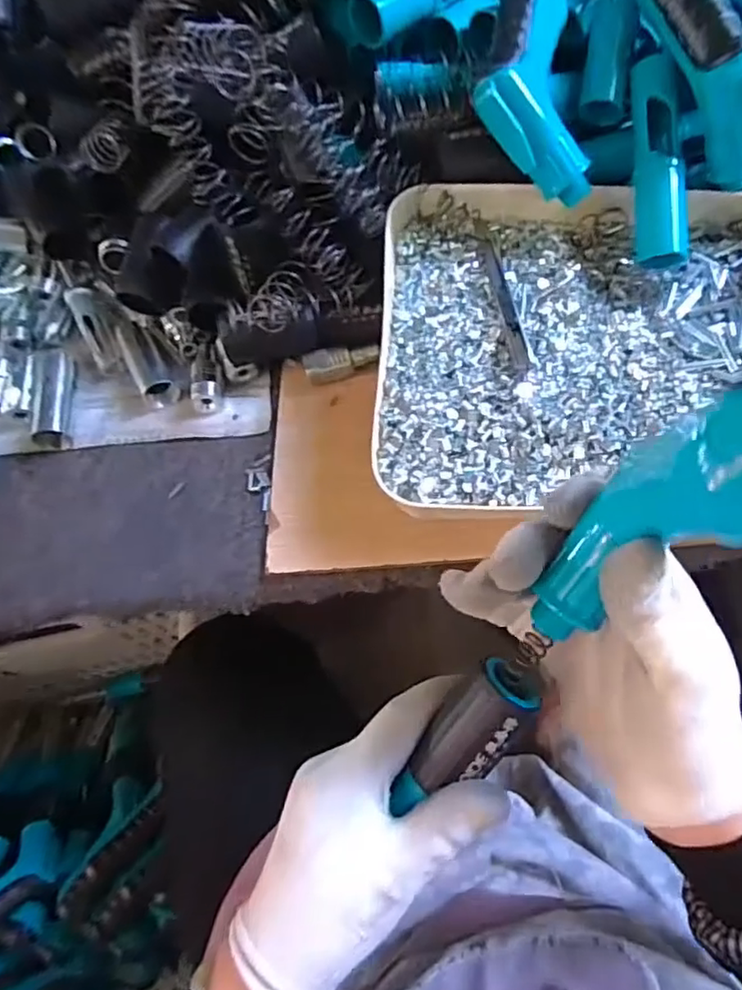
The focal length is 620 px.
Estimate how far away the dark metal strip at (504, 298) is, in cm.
38.4
